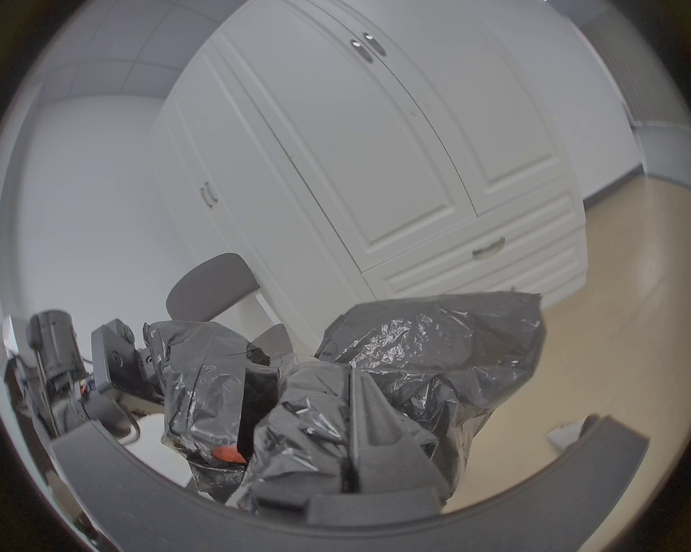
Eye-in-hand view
In the comparison between the spot at column 274, row 210 and the spot at column 397, row 130, the closer to the camera is the spot at column 397, row 130.
The spot at column 397, row 130 and the spot at column 432, row 219 are 268 mm apart.
The camera sees the spot at column 280, row 186 at a depth of 569 mm.
The depth of the spot at column 292, row 231 is 626 mm.
Of the spot at column 208, row 311 and the spot at column 432, row 219, nearest the camera position is the spot at column 432, row 219.
Along the camera's viewing axis, the spot at column 293, row 211 is 596 mm out.
From the spot at column 280, row 186 to the spot at column 292, row 231 it is 157 mm.
